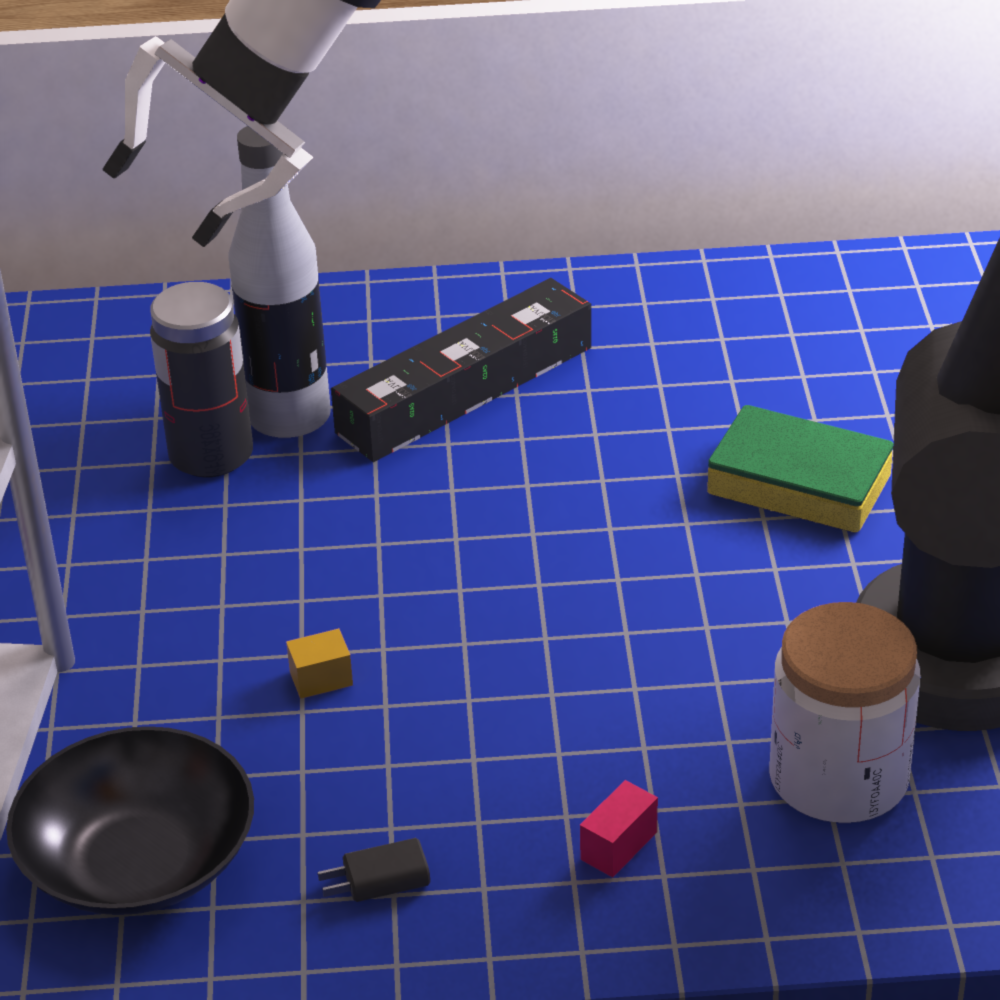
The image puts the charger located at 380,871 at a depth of 5 feet.
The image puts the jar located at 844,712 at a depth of 5 feet.
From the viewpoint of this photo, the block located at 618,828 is 5 feet away.
